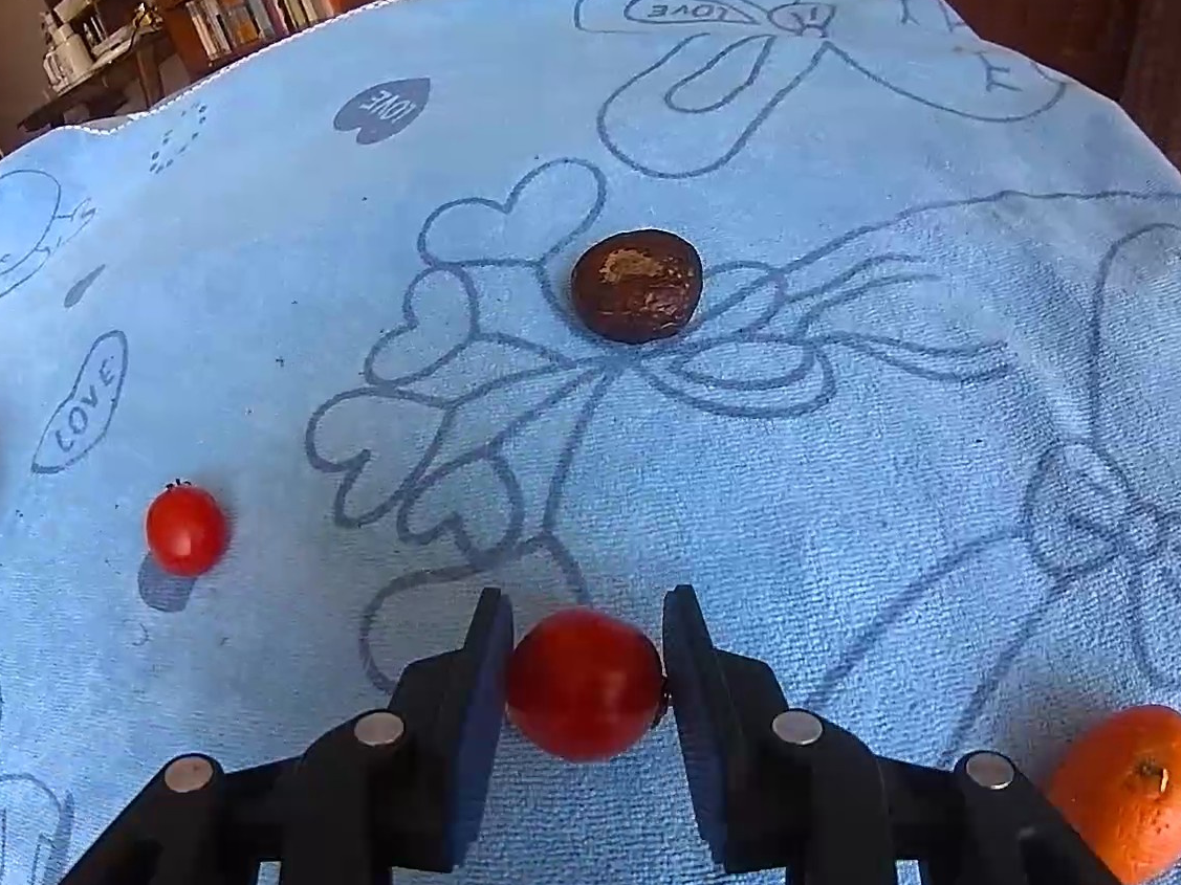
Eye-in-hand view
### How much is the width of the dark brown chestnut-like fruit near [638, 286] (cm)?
3.9

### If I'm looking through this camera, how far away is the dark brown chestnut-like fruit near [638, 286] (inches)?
7.1

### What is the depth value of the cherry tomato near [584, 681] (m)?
0.100

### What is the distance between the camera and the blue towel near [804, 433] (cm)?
16.6

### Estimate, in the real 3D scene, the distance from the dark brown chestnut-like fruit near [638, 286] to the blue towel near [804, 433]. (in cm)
6.2

